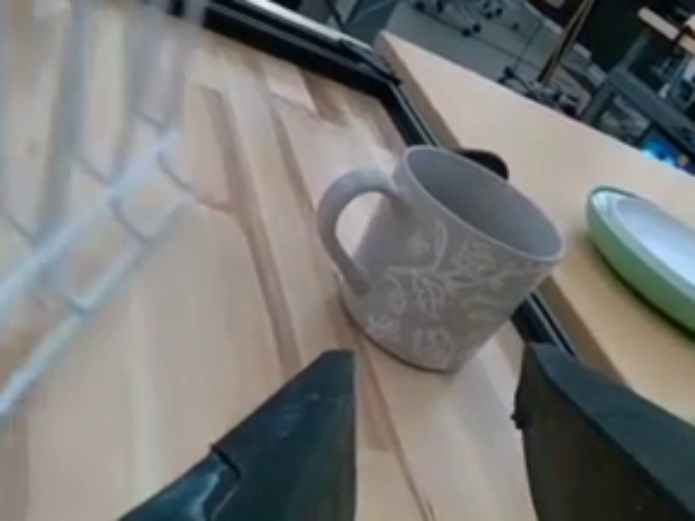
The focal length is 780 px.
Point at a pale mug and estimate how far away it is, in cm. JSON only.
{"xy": [430, 266], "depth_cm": 40.4}
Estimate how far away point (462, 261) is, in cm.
39.8
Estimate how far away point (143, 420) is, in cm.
31.1
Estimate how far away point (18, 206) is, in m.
0.381
